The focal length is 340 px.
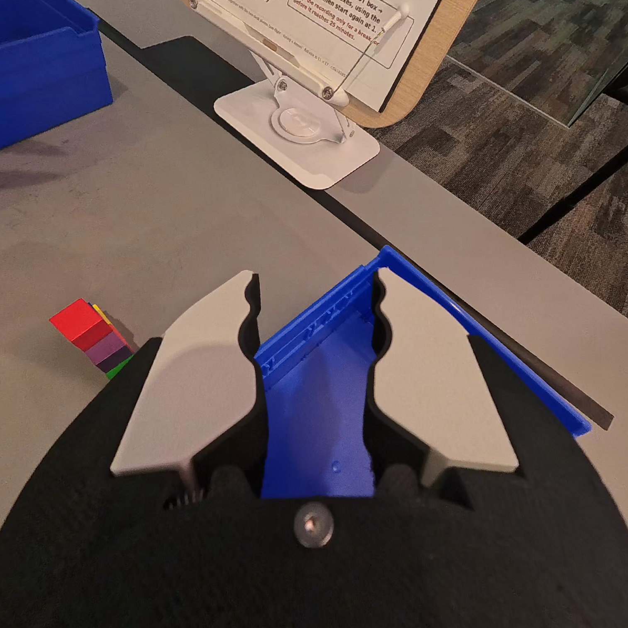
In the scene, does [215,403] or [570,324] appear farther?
[570,324]

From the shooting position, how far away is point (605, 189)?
1844 millimetres

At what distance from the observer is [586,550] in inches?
2.08

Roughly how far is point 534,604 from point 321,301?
0.727ft

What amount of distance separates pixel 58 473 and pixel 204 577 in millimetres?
36

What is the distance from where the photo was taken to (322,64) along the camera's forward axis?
12.50 inches

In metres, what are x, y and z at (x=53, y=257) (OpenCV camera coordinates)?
(-0.266, -0.059, 0.343)

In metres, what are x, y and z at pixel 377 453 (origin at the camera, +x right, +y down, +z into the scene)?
(0.014, 0.031, 0.078)

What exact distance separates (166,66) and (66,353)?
464 mm

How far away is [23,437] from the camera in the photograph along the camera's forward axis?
0.916ft

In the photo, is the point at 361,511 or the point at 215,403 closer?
the point at 361,511

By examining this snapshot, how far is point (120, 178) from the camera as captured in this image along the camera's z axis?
39.8 cm

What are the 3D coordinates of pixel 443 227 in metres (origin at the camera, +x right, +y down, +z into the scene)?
(0.184, -0.124, 0.462)

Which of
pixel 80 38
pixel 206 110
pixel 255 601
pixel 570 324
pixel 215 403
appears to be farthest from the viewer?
pixel 206 110

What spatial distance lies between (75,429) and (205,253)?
32.9 centimetres

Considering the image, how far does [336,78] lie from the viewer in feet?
1.04

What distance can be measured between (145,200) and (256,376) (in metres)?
0.39

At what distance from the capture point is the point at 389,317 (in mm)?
101

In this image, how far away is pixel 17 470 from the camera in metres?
0.27

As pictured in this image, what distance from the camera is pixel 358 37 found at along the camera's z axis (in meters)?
0.29

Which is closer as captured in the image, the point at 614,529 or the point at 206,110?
the point at 614,529

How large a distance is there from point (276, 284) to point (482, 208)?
1555 millimetres

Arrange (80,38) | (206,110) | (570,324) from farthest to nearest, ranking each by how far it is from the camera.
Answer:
(206,110), (570,324), (80,38)
